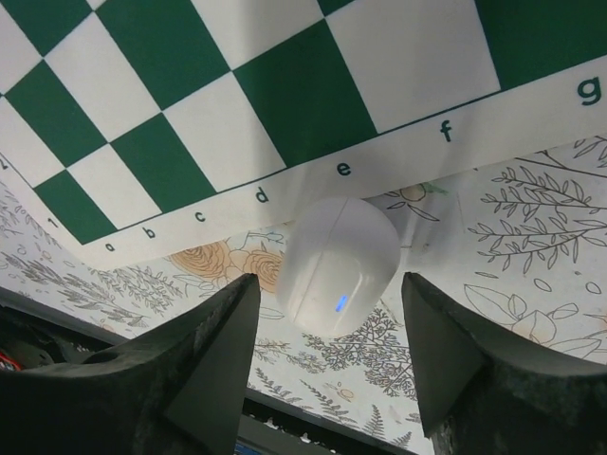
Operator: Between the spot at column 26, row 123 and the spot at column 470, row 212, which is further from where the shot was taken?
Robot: I'd go with the spot at column 26, row 123.
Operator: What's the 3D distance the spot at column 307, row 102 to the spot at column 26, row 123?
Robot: Around 140 mm.
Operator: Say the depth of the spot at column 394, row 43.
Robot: The spot at column 394, row 43 sits about 111 mm away.
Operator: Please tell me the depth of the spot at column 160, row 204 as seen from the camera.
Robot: Somewhere near 189 mm.
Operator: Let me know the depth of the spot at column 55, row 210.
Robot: Maybe 226 mm.
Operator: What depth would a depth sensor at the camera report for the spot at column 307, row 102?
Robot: I'd estimate 131 mm.
